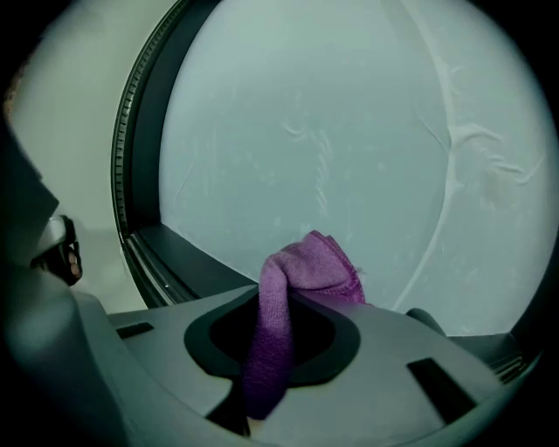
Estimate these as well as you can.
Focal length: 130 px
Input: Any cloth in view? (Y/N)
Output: Y
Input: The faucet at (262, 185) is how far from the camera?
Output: No faucet visible
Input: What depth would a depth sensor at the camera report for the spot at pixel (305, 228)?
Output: 0.105 metres
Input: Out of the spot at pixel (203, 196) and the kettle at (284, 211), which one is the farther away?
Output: Not in this picture
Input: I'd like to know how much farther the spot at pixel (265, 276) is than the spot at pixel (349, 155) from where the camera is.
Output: 0.021 metres
